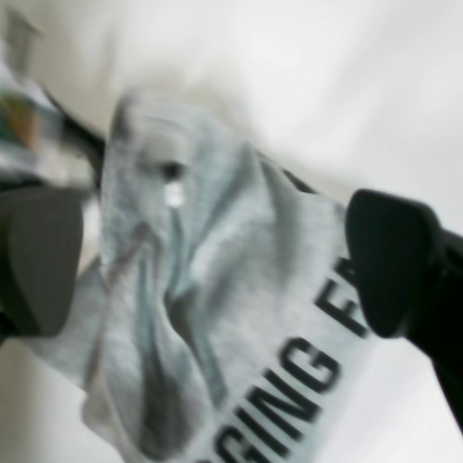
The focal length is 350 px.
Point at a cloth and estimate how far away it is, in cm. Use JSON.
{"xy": [213, 341], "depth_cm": 24.9}
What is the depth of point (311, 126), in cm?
26.6
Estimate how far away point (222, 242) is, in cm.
25.6
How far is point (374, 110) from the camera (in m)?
0.262
